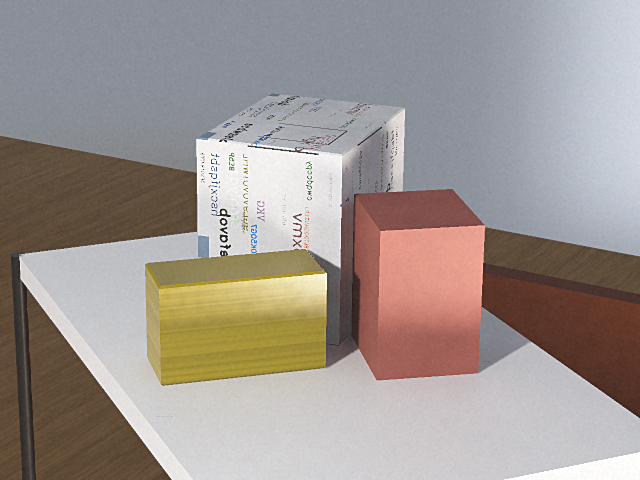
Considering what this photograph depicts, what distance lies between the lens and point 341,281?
0.819m

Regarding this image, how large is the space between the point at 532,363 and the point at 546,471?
0.113 meters

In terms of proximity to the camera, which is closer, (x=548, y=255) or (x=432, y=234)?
(x=432, y=234)

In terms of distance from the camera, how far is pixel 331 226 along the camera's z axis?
810 mm

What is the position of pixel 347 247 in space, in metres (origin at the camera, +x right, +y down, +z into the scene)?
(0.013, 0.004, 0.821)

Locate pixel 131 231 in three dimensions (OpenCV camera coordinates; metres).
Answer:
(-0.647, -0.029, 5.779)

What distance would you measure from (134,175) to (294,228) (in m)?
5.624

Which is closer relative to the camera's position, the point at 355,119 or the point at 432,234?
the point at 432,234

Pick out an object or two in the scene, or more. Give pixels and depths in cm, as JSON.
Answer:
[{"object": "block", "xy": [417, 283], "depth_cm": 77.9}]

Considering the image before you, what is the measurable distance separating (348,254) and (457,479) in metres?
0.162

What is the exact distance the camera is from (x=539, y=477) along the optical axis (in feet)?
2.312

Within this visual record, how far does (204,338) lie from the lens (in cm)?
77.9

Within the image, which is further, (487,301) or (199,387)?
(487,301)

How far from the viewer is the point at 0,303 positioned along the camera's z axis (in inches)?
202.02

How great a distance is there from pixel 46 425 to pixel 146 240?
3.443 meters

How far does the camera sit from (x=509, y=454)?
28.33 inches

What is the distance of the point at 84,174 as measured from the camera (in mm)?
6399

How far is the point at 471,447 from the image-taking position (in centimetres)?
72.6
